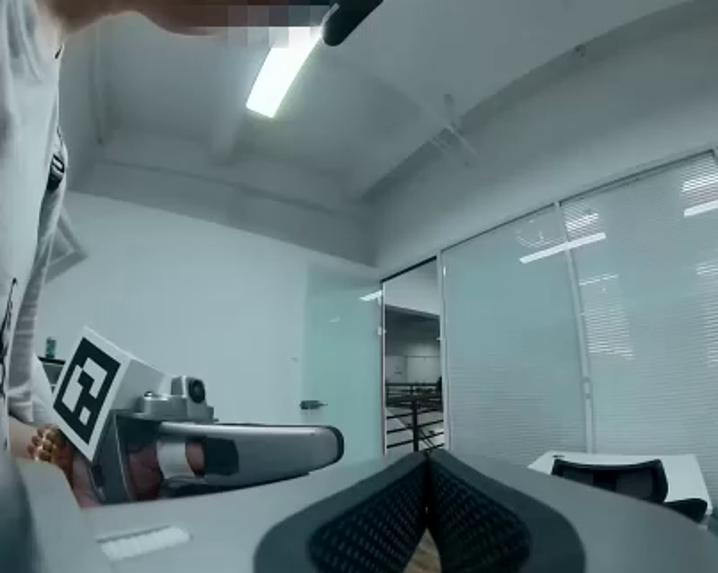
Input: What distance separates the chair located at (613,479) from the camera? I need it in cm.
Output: 42.4
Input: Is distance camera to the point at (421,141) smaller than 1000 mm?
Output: no
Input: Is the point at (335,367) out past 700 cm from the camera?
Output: no
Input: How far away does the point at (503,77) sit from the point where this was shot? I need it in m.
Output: 1.881
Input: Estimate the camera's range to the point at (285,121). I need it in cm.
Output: 272.0
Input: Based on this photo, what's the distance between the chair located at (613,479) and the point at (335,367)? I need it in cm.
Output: 272.0
